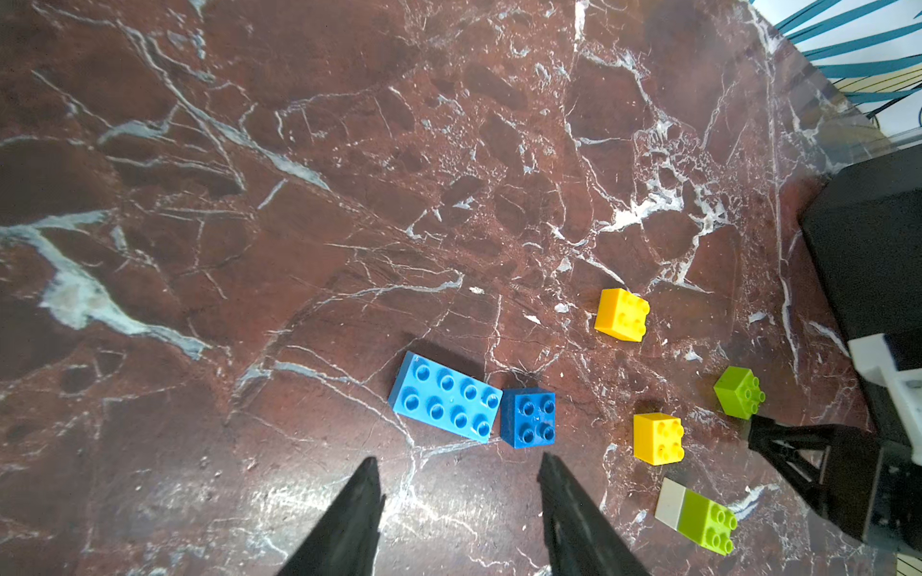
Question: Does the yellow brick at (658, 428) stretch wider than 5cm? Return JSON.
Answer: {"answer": false}

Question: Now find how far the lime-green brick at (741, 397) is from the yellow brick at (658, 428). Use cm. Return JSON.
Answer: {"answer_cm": 11.4}

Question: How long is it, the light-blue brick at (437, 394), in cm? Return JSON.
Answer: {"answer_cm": 6.6}

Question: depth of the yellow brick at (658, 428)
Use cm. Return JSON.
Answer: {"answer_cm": 25.5}

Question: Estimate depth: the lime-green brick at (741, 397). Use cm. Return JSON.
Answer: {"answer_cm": 29.9}

